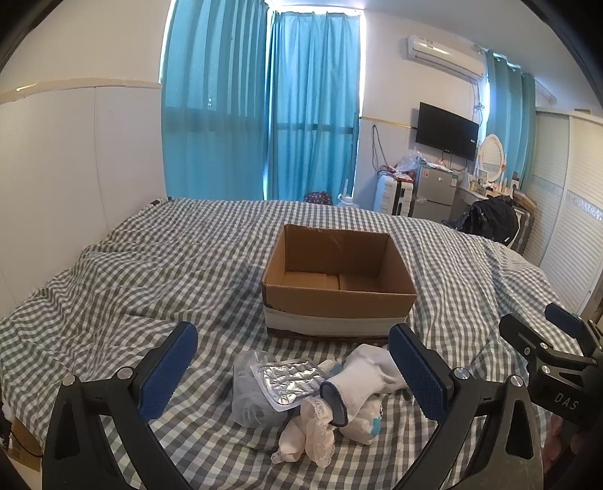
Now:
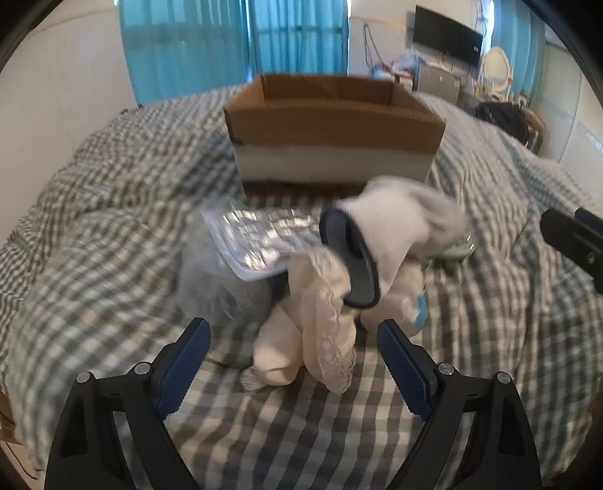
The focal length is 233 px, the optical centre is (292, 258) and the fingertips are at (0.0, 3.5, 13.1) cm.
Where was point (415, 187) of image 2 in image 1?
[380, 358]
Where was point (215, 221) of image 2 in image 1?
[259, 374]
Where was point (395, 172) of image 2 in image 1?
[376, 331]
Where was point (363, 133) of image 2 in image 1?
[355, 310]
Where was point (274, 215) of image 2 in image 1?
[293, 369]
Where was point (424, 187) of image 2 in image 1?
[387, 356]
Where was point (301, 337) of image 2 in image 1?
[305, 439]
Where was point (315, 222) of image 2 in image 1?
[316, 373]
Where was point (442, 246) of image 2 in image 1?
[393, 390]
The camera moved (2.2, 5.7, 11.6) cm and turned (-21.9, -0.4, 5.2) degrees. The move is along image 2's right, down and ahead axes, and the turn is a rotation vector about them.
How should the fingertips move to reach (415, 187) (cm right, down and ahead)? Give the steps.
Match in image 1: (380, 358)
Lens distortion: too large to triangulate
Estimated depth: about 14.0 cm
Right of the camera: about 8.6 cm
Down from the camera: about -5.0 cm
From the fingertips = (right, down, depth) - fingertips = (8.6, -5.0, 14.0) - (0.0, 3.5, 13.1) = (8.6, -8.5, 0.9) cm
Between the fingers? no
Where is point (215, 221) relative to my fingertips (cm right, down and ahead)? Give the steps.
Match in image 1: (259, 374)
Lens distortion: too large to triangulate
Estimated depth: about 14.2 cm
Right of the camera: about -5.0 cm
Down from the camera: about -2.4 cm
From the fingertips = (right, down, depth) - fingertips = (-5.0, -2.4, 14.2) - (0.0, 3.5, 13.1) = (-5.0, -5.9, 1.1) cm
Between the fingers? no
